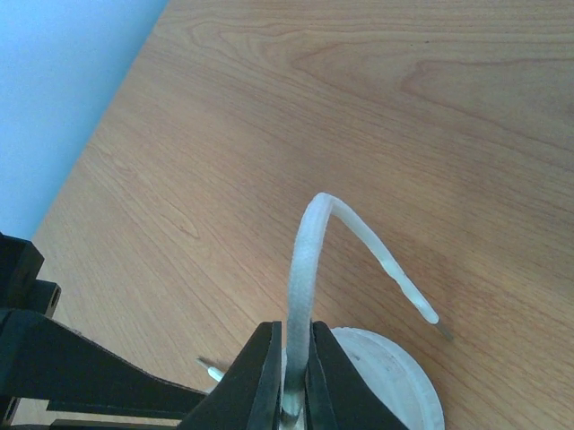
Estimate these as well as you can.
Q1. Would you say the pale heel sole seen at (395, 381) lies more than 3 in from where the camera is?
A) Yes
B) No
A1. A) Yes

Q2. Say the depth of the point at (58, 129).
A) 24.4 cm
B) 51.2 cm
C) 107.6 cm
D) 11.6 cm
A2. B) 51.2 cm

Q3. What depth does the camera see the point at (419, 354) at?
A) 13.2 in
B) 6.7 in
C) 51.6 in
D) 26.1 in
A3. B) 6.7 in

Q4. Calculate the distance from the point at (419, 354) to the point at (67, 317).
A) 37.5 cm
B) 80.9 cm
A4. A) 37.5 cm

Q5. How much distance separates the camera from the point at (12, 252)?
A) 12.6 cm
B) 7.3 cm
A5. A) 12.6 cm

